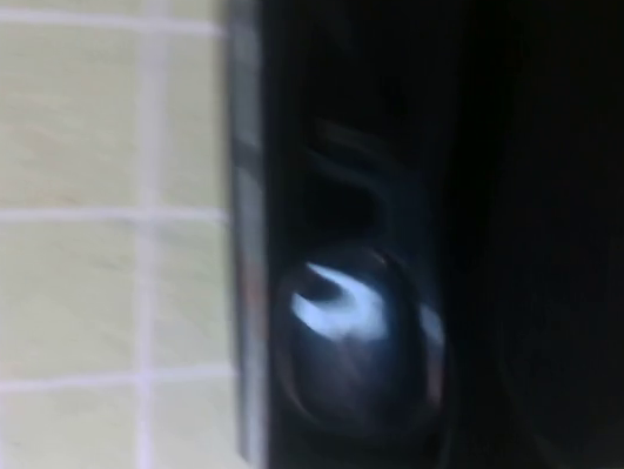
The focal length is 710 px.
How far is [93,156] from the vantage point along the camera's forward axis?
6.99 inches

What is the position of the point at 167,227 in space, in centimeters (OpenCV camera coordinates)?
(-3.8, -0.2, 18.6)

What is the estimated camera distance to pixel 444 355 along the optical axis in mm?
180

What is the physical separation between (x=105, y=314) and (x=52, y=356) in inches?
0.70

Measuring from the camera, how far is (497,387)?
0.09 meters

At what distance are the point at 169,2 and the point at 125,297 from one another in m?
0.07

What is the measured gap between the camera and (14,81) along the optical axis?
170 millimetres

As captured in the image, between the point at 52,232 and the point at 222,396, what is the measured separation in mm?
68

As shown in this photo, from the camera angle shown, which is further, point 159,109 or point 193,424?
point 193,424

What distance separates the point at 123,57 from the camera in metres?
0.17

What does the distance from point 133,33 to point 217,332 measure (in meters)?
0.08

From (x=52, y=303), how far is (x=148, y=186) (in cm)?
3.9

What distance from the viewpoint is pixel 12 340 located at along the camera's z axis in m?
0.18

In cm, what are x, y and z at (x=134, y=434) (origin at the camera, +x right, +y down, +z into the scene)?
(-5.1, 5.8, 20.5)

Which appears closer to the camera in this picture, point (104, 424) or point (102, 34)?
point (102, 34)

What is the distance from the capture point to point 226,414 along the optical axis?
8.32 inches

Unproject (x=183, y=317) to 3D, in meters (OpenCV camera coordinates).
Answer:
(-0.035, 0.023, 0.194)

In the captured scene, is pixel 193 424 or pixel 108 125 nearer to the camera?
pixel 108 125

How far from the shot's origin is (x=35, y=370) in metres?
0.19

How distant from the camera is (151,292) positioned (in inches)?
7.48

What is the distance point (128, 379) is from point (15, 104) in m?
0.08
